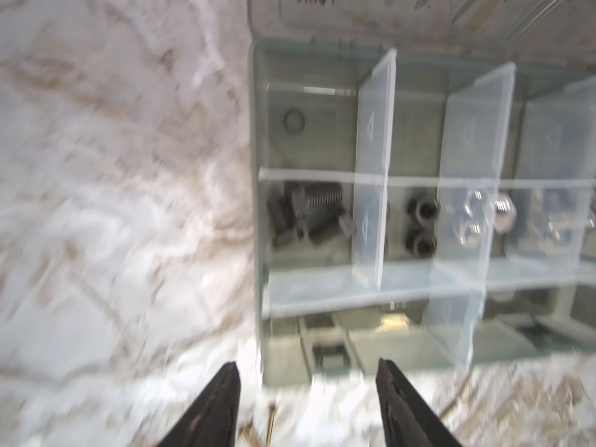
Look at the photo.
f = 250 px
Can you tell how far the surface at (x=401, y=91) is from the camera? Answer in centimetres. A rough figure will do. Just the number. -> 19
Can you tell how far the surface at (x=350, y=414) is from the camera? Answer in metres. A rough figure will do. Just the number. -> 0.23
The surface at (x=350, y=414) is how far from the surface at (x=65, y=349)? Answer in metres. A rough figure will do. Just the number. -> 0.24
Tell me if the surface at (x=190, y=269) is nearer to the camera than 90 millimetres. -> No
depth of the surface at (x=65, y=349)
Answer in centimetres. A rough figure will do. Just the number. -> 20
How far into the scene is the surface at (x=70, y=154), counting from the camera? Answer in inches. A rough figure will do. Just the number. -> 7
